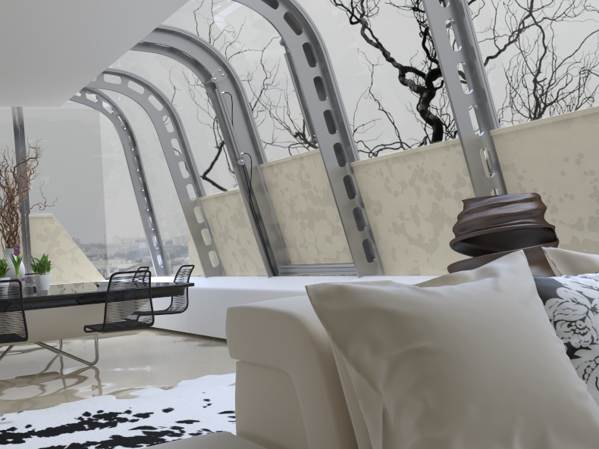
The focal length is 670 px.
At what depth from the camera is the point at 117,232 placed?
9899 millimetres

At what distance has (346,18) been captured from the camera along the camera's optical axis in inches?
214

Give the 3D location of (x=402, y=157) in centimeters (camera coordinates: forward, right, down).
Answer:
(536, 82, -54)

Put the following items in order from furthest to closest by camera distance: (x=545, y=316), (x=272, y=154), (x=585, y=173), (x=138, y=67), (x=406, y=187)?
1. (x=138, y=67)
2. (x=272, y=154)
3. (x=406, y=187)
4. (x=585, y=173)
5. (x=545, y=316)

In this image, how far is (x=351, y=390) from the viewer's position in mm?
1565

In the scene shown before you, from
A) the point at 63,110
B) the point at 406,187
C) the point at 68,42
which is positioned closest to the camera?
the point at 406,187

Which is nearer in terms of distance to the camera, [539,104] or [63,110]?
[539,104]

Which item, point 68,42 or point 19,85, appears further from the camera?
point 19,85

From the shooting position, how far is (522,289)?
1.56m

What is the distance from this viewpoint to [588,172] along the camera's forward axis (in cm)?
413

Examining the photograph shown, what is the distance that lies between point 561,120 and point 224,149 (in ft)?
14.2

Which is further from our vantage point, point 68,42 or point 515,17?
point 68,42

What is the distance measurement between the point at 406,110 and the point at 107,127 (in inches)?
217

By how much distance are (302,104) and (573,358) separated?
4.47 meters

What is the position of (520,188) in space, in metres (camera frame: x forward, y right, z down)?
(4.56, 1.50, -0.25)

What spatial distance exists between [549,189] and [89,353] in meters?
5.26

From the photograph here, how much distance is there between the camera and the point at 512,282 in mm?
1580

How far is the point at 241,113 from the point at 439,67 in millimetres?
2701

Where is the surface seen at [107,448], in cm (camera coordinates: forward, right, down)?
(354, -102, 119)

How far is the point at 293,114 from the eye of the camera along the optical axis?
21.1ft

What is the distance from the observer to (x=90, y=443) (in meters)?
3.66

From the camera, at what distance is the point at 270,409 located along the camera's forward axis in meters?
1.89

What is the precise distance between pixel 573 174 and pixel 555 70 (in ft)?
2.15
